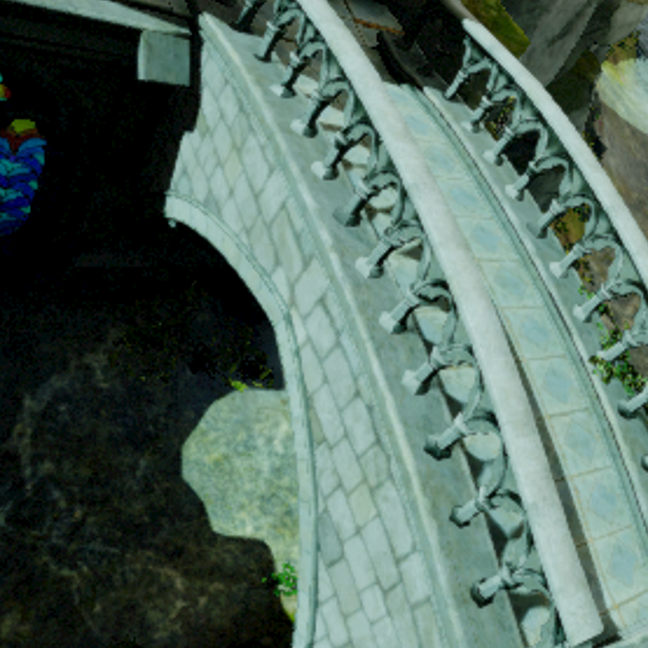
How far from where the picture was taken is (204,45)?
10226mm

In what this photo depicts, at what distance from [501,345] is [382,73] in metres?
6.79

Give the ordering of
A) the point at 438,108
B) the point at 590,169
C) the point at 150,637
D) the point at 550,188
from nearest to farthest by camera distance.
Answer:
the point at 590,169
the point at 438,108
the point at 150,637
the point at 550,188

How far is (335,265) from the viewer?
765cm

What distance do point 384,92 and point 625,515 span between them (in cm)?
551

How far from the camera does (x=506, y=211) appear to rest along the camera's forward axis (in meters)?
9.79

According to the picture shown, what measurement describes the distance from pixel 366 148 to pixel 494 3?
18.5 ft

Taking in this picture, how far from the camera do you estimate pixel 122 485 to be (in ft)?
42.5

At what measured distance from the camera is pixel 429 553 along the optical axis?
656cm

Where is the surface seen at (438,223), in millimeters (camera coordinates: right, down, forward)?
(1082, -911, 6778)

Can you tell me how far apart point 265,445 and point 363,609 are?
22.5 ft

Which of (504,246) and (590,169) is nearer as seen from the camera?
(590,169)

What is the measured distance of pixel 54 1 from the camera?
9.26 metres

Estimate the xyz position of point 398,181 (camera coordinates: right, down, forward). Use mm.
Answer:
(774, -1384, 7321)

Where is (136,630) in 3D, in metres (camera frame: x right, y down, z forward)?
(-2.69, 4.60, 11.65)

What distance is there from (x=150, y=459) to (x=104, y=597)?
94.0 inches

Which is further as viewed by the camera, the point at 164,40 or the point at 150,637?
the point at 150,637

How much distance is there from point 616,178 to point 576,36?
37.3ft

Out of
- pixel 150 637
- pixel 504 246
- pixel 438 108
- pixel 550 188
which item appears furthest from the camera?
pixel 550 188

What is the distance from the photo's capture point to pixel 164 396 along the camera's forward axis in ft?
45.9

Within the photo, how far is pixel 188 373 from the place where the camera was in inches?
568

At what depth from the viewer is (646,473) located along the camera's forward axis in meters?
8.38

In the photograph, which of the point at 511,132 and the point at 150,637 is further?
the point at 150,637
